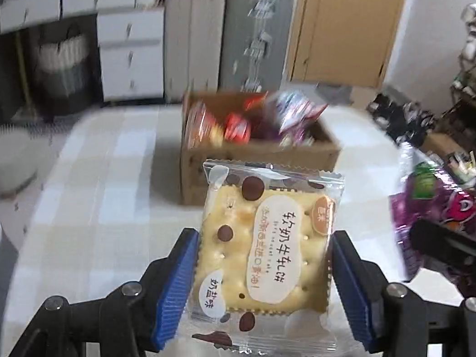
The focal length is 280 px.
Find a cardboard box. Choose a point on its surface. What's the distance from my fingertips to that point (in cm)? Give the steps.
Where the fingertips would meet: at (264, 236), depth ≈ 13.1 cm
Cardboard box: at (321, 155), depth ≈ 40.9 cm
Forward = object depth - fingertip depth = 40.9 - 13.1 = 27.8 cm
Right of the fingertips ≈ 8.5 cm
Down from the fingertips ≈ -4.7 cm
Straight-line distance = √(forward² + right² + down²) = √(27.8² + 8.5² + (-4.7)²) = 29.4 cm
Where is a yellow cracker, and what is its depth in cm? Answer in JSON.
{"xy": [231, 208], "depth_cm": 12.7}
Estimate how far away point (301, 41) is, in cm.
220.6
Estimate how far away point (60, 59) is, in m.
1.267
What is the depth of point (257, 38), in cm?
154.7
